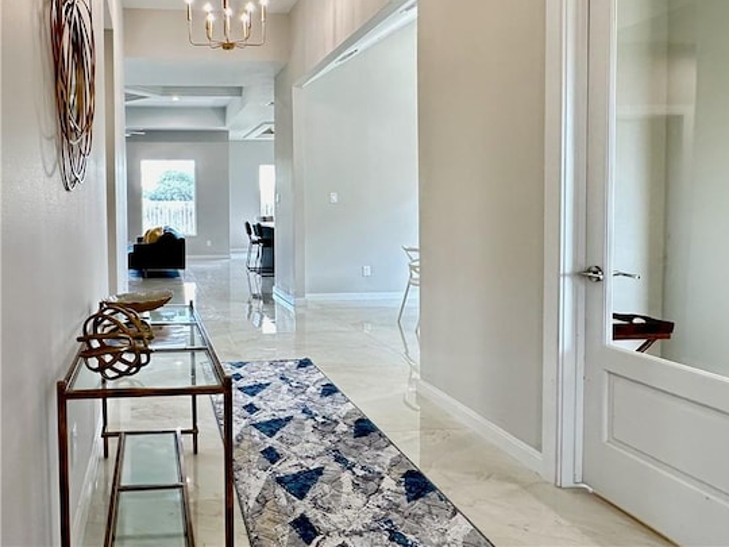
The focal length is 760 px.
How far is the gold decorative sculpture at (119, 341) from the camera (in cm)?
244.7
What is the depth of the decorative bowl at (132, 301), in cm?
313.1
